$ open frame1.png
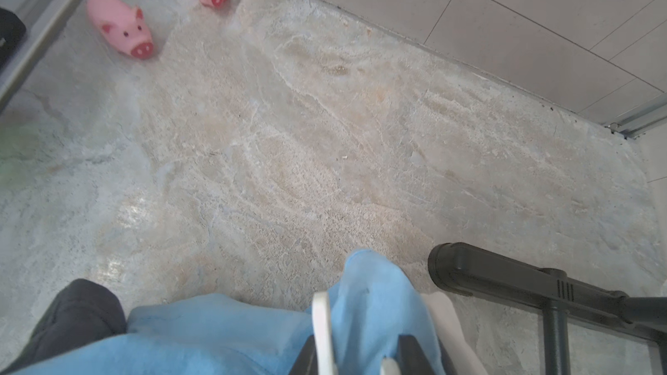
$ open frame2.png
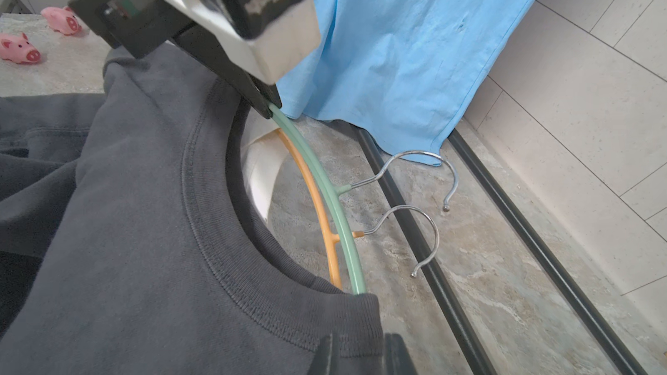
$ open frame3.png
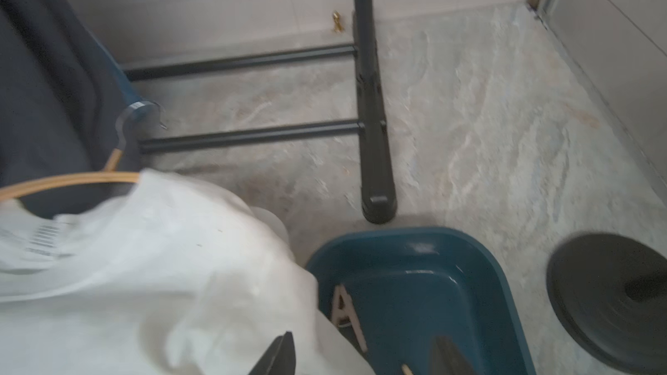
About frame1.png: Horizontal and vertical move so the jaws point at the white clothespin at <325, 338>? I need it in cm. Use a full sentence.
Aiming the tool tip at the white clothespin at <325, 338> without moving forward requires 1.1 centimetres left and 1.5 centimetres up.
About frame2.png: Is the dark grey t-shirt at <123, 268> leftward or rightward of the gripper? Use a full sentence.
With respect to the fingers, the dark grey t-shirt at <123, 268> is located on the left.
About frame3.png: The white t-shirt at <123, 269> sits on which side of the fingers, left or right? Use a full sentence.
Relative to the end effector, the white t-shirt at <123, 269> falls on the left.
